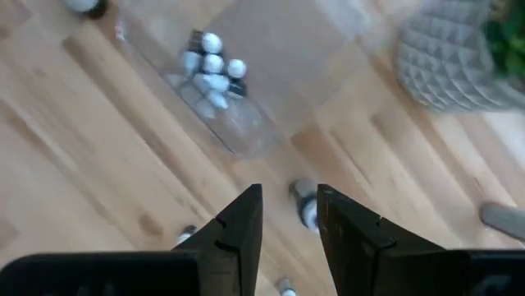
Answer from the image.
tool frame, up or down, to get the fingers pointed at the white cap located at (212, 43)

Up

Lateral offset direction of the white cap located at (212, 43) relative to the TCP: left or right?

Left

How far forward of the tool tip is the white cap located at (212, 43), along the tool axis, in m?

Approx. 0.211 metres

